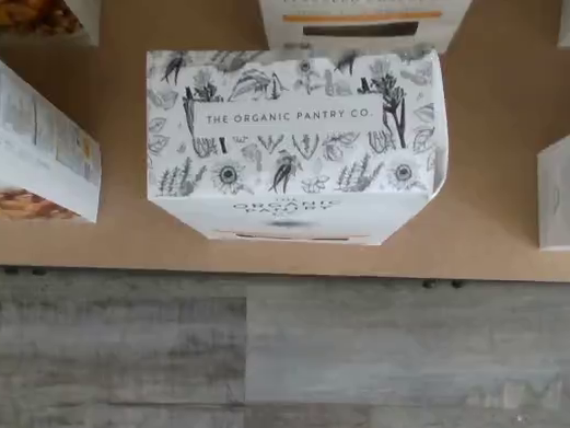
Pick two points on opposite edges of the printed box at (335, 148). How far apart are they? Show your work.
Real span ~ 12.2 cm
Endpoints: (148, 148), (446, 148)
Span in the image = 446 - 148 = 298 px
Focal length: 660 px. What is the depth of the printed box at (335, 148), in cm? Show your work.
Distance from the camera = focal length * real span / span in the image = 660 * 12.2 / 298 = 27.0 cm
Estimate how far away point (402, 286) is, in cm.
51.3
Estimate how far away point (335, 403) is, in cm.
51.3
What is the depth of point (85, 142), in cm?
43.4
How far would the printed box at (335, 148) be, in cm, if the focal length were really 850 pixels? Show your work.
Distance from the camera = focal length * real span / span in the image = 850 * 12.2 / 298 = 34.8 cm
